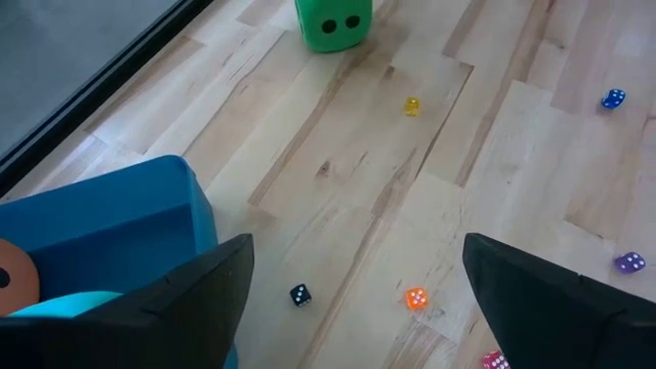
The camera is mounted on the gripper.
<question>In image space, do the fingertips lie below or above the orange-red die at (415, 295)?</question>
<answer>Above.</answer>
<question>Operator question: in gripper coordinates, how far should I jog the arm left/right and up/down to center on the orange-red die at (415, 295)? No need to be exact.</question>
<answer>Right by 6 cm / down by 12 cm.</answer>
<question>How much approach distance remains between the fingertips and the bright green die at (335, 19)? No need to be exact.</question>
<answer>Approx. 31 cm.</answer>
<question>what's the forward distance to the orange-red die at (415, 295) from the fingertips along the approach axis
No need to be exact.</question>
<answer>Approx. 12 cm.</answer>
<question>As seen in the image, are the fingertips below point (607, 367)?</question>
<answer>No.</answer>
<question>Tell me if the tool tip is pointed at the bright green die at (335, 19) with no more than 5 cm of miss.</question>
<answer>No.</answer>
